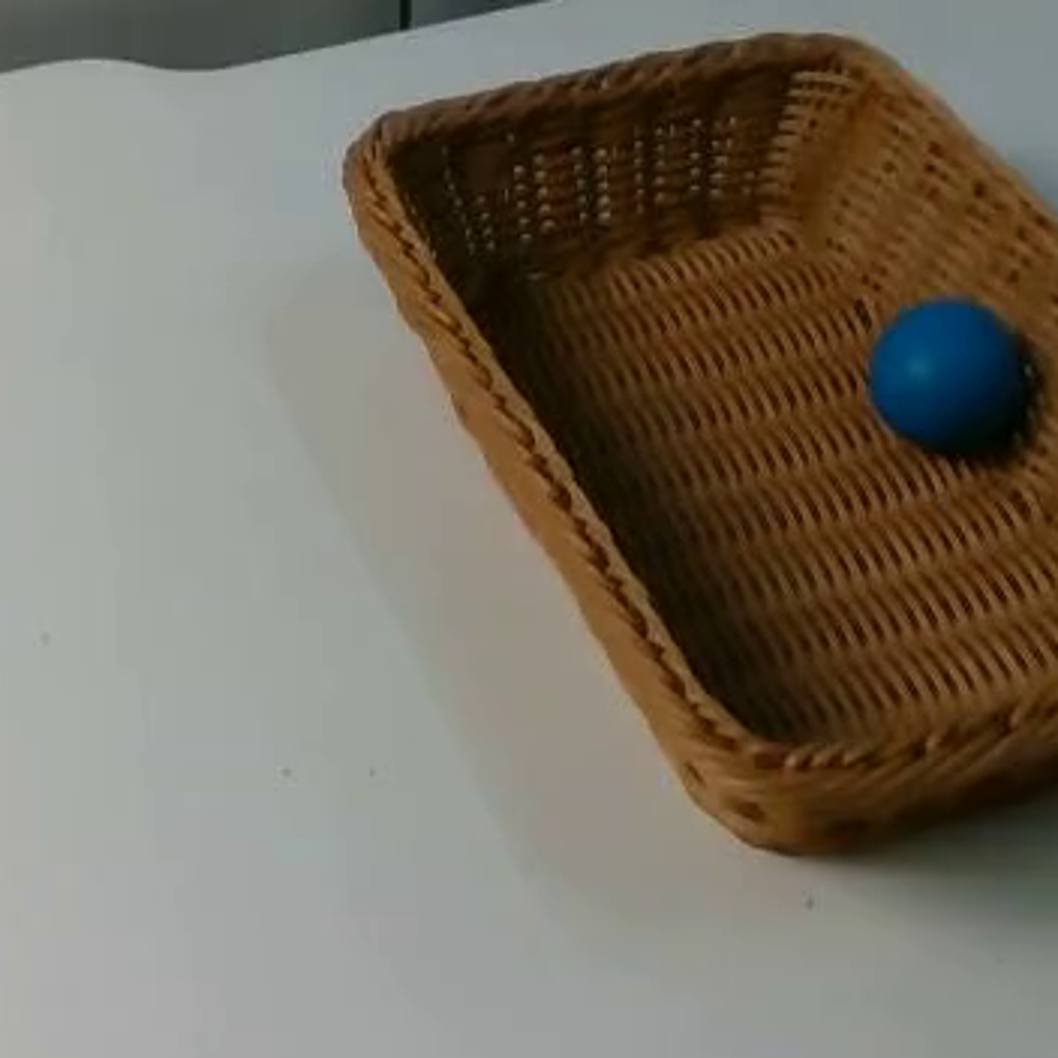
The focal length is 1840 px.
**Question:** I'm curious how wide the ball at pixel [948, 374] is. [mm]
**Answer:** 51 millimetres

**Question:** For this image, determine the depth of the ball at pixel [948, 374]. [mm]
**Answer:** 564 millimetres

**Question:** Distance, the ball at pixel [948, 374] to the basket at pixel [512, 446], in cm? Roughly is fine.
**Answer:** 15 centimetres

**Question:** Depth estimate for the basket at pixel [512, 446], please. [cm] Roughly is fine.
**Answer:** 50 centimetres

